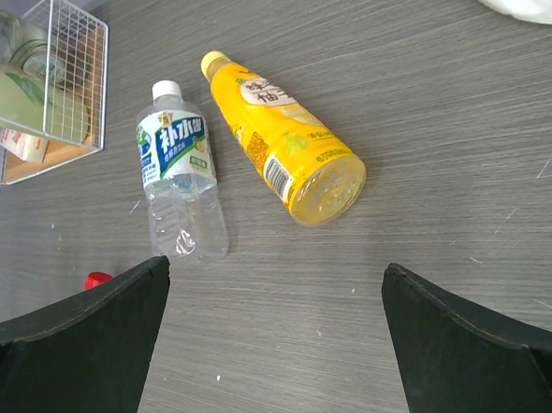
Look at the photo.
Question: If a robot misplaced the white-capped bottle located at [188, 229] onto the yellow bottle located at [314, 173]'s location, which direction in the image fixes it, left or right?
Answer: Left.

Question: If the camera pans steadily, which direction, right or left, keeps the white-capped bottle located at [188, 229] in view the longest?
Answer: Left.

